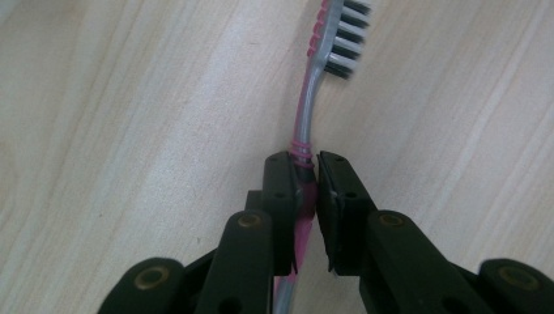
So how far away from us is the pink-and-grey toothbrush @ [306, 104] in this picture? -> 11.0 cm.
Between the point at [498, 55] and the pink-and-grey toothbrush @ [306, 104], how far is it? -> 8.3 cm.
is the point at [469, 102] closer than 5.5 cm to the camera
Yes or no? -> No.
